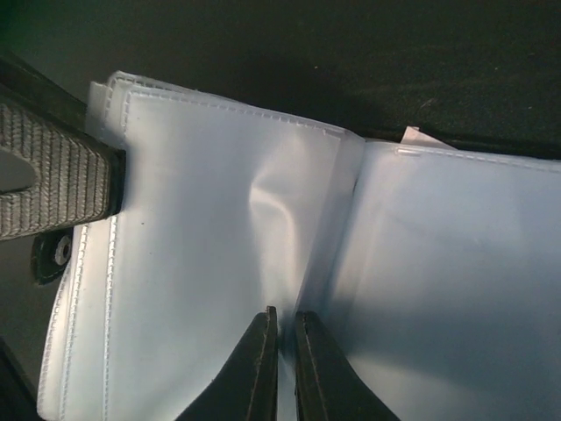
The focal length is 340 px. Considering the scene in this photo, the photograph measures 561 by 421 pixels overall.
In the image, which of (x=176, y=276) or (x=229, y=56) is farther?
(x=229, y=56)

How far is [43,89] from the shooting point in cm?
9.2

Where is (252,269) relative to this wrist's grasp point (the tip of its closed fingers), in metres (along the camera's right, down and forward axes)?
(-0.010, -0.017, 0.002)

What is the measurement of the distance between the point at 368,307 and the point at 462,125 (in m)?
0.052

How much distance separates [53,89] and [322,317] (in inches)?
3.79

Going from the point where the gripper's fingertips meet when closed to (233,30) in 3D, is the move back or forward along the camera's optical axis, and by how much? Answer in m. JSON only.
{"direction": "forward", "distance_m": 0.032}

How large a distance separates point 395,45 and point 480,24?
0.068ft

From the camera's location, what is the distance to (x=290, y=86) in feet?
0.370

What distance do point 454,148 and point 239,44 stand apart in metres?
0.084

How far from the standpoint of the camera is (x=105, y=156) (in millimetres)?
79

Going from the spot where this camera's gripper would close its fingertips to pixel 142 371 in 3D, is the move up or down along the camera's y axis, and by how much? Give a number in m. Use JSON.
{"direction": "down", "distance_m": 0.018}

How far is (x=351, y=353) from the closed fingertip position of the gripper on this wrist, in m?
0.018

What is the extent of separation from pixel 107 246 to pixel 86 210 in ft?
0.090

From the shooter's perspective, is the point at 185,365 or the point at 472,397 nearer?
the point at 472,397

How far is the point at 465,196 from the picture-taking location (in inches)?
3.11

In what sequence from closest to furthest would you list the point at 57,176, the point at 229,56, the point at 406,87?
1. the point at 57,176
2. the point at 406,87
3. the point at 229,56

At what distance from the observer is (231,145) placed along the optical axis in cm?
9.9

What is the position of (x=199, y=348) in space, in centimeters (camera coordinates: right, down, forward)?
(-2.4, 4.2, 10.4)

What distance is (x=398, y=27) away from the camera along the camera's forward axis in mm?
96

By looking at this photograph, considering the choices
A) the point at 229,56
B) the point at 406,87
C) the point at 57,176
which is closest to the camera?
the point at 57,176

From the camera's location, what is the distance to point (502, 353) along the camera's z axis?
73mm

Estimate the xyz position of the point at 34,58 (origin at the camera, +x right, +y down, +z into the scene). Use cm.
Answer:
(-15.0, -9.5, 21.0)

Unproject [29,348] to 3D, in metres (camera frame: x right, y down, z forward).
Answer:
(-0.133, 0.073, 0.182)

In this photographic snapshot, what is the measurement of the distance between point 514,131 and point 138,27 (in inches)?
6.24

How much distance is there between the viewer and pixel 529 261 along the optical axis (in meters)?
0.071

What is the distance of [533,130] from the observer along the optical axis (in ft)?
0.256
